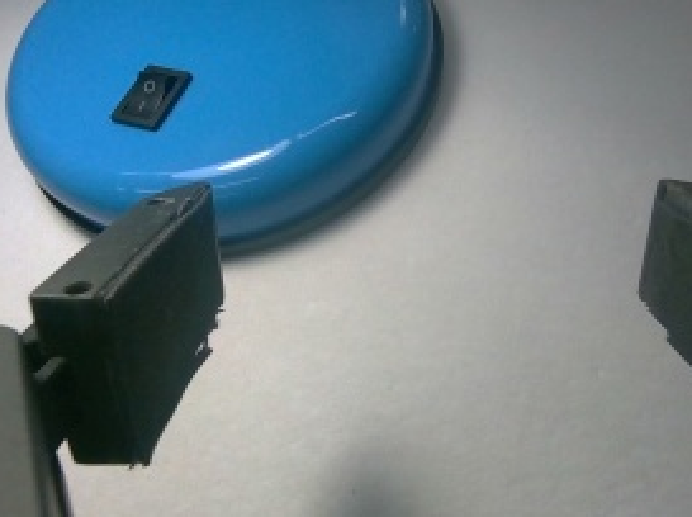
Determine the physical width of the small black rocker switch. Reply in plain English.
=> I'd say 0.020 m.
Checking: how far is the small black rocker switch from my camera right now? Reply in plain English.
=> I'd say 0.155 m.
